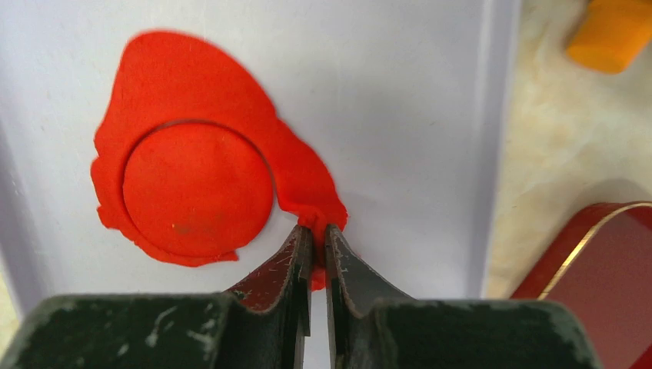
Input: How far does the camera sit from the neatly round red dough disc at (199, 189) (m)?
Output: I'd estimate 0.146 m.
Input: Estimate how far from the lens the spot at pixel (552, 181) is. Measure in m.
Output: That's 0.179 m.
Input: please estimate depth for the spot at pixel (587, 54)
Measure in m.
Output: Approximately 0.147 m.
Input: I'd like to know which is nearer the camera: the spot at pixel (24, 49) or the spot at pixel (544, 133).
Output: That's the spot at pixel (24, 49).
Input: What is the depth value of the spot at pixel (35, 223) (m)?
Output: Around 0.146 m.
Input: Depth estimate for the spot at pixel (255, 170), please. Measure in m.
Output: Depth: 0.147 m.
Input: What's the camera depth reading for the spot at pixel (372, 197) (m)?
Output: 0.164 m.
